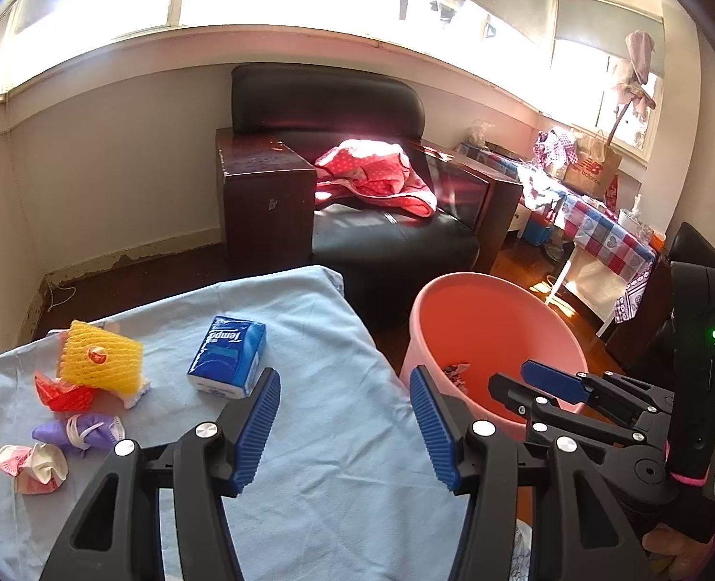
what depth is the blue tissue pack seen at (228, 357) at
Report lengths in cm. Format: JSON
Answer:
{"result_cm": 22.7}
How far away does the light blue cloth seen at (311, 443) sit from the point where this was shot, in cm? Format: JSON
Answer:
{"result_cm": 20.9}
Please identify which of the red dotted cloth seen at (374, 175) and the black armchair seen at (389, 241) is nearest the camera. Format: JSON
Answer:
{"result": "black armchair"}
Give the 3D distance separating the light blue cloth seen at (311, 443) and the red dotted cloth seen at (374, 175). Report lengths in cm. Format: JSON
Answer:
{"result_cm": 84.8}
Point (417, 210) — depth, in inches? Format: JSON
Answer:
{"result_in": 34.5}
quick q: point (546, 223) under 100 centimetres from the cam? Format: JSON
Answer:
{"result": false}
